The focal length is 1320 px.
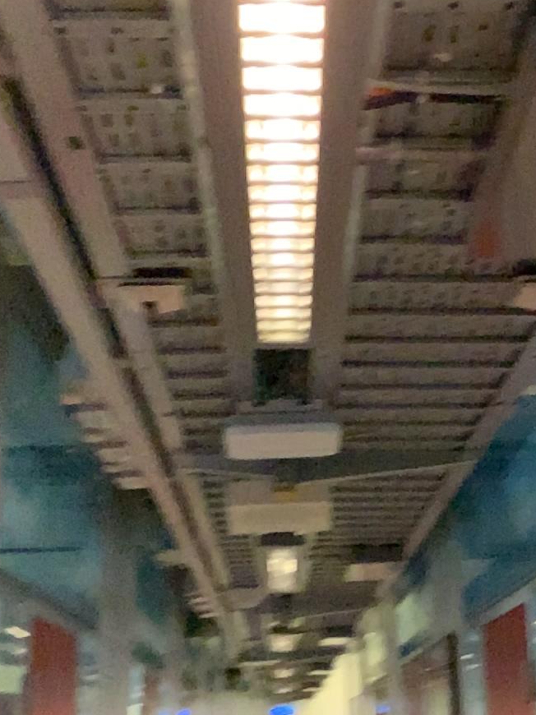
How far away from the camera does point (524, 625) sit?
4.24 metres

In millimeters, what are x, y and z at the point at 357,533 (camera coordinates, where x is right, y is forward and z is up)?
(271, 3980, -533)

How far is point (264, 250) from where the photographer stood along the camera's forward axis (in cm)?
161

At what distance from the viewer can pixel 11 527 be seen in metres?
3.47

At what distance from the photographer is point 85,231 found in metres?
1.74

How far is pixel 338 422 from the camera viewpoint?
2.65 meters

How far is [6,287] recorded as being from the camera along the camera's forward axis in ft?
11.2

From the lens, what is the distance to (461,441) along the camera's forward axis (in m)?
2.92

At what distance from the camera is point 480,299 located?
2.02 meters

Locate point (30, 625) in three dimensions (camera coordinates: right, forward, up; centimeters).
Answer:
(-68, 386, -77)

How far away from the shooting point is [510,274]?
6.23ft
